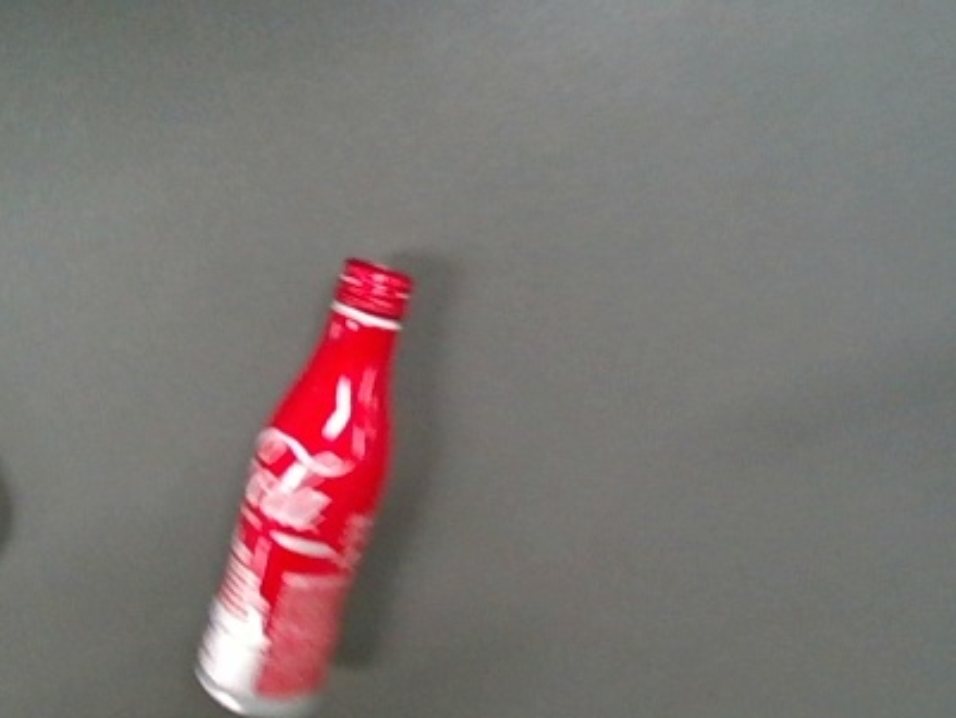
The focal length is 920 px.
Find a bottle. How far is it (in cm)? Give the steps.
Pixel: (311, 492)
Edge pixels: (245, 714), (380, 266)
Size in pixels = √((380 − 245)² + (714 − 266)²) = 468 px
Real size ≈ 18.8 cm
Distance from the camera = focal length × real size ÷ size in pixels = 920 × 18.8 ÷ 468 = 37.0 cm
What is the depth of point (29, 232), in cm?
36.8
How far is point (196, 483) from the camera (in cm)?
39.4
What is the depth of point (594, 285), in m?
0.381
